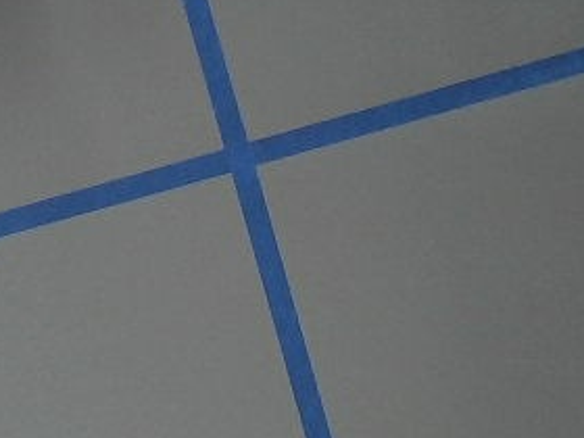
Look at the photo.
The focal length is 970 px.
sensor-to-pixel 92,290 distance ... 383 millimetres
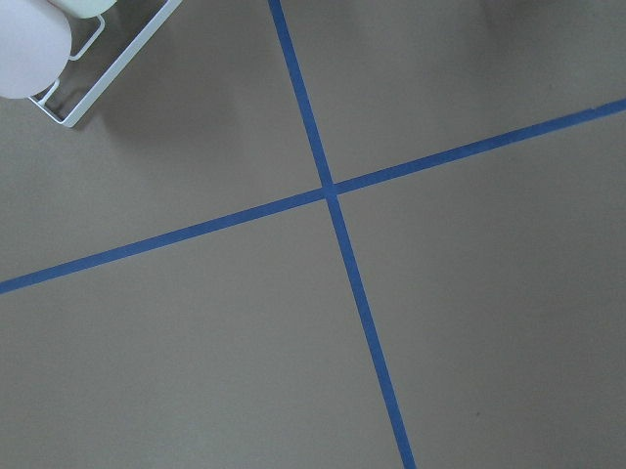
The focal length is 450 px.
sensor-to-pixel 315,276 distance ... 393 millimetres
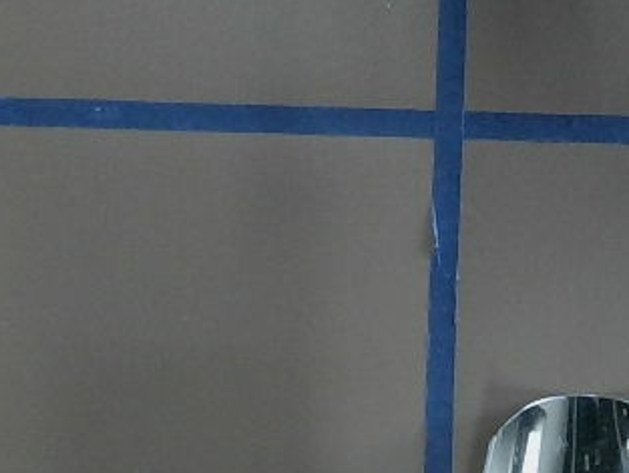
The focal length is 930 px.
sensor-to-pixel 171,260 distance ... 337 millimetres
